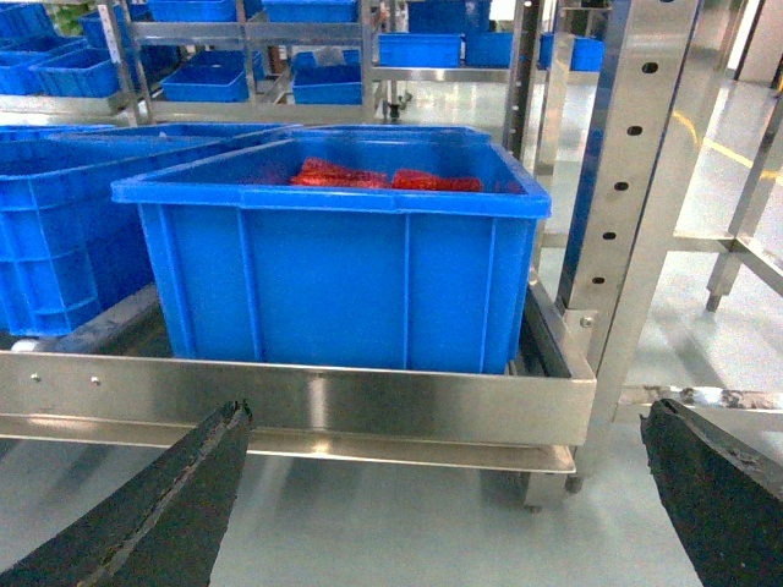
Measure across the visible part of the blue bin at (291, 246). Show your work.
Physical size ≈ 31.9 cm
Edges: (147, 239), (529, 258)
Apparent size = √((529 − 147)² + (258 − 239)²) = 382 px
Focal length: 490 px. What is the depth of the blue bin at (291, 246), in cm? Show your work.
Distance = focal length × physical size / apparent size = 490 × 31.9 / 382 = 40.9 cm
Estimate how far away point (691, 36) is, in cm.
41.2
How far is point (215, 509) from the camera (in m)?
0.085
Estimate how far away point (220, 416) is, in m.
0.091
